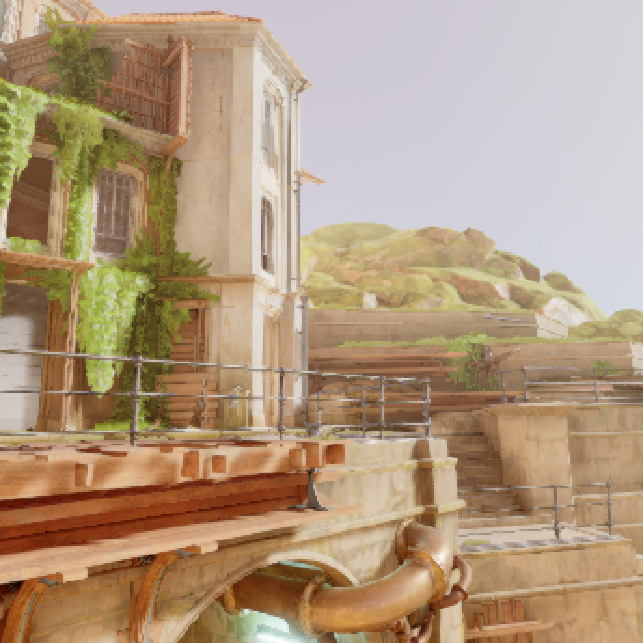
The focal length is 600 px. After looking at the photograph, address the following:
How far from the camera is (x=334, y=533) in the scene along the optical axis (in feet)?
25.0

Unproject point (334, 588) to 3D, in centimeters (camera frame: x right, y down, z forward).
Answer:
(19, 341, 773)

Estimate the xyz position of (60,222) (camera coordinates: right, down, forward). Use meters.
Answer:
(-7.24, -2.78, 17.14)

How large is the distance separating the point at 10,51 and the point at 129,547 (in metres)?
21.3

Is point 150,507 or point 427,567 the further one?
point 427,567

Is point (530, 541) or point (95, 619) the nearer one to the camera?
point (95, 619)

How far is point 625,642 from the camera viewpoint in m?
10.4

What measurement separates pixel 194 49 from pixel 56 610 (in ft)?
60.7

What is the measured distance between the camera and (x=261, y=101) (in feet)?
65.5

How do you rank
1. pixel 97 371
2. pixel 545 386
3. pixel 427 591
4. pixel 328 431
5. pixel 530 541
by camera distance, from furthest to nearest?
pixel 545 386
pixel 328 431
pixel 97 371
pixel 530 541
pixel 427 591

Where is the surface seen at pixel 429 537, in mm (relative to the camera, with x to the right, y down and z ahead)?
(1525, 3008, 8294)

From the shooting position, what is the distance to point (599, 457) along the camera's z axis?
14047mm

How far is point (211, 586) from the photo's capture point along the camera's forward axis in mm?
6339

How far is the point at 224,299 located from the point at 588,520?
1139 centimetres

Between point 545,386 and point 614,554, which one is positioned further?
point 545,386

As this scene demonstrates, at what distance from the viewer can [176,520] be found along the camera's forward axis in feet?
19.3

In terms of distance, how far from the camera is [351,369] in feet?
71.6

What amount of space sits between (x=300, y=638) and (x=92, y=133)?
15.0 m

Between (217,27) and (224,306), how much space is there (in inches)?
360

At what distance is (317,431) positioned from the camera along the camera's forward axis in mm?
13651

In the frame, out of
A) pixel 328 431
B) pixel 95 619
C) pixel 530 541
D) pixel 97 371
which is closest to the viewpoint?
pixel 95 619

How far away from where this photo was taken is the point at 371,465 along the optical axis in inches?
335

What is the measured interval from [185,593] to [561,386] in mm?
17769
